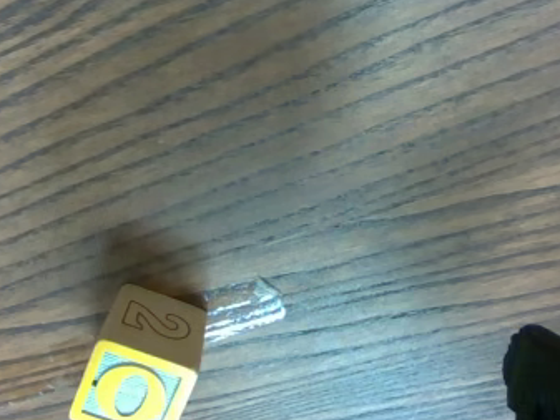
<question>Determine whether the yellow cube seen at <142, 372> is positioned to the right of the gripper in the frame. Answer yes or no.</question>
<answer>no</answer>
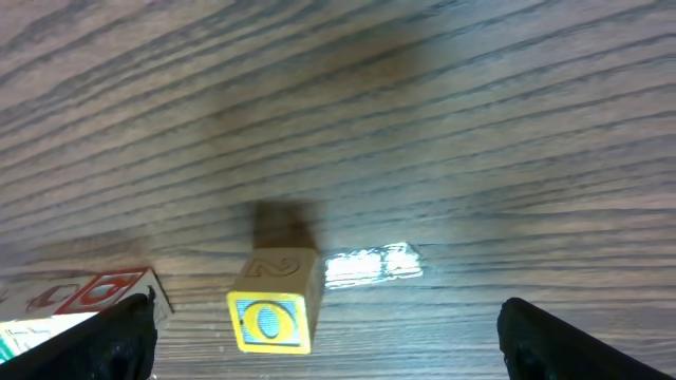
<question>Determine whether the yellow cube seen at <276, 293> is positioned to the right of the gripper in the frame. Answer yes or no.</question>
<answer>no</answer>
